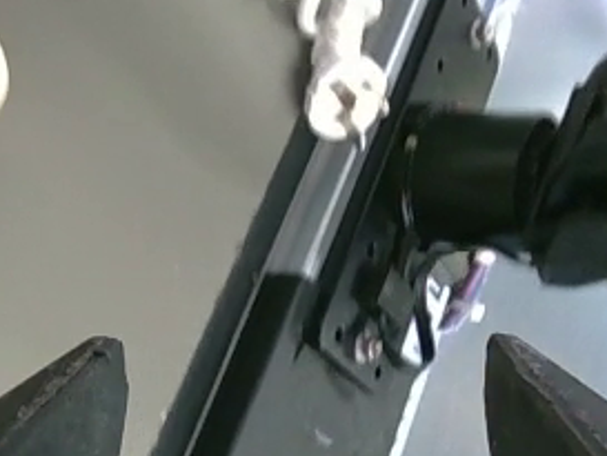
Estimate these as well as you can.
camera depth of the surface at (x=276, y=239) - 366 millimetres.
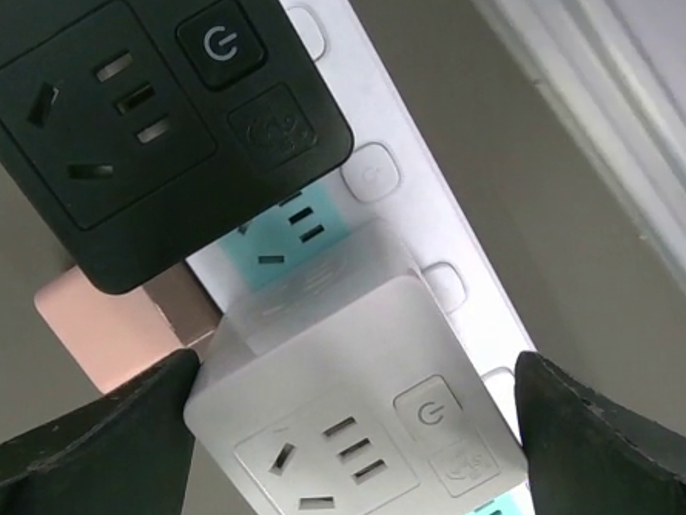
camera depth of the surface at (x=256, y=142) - 121 millimetres.
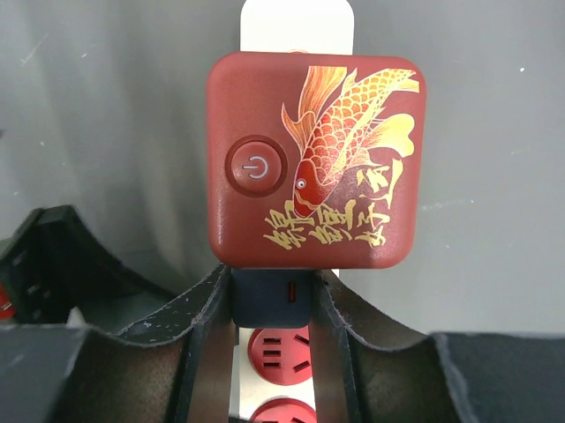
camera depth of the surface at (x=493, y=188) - 190 millimetres.
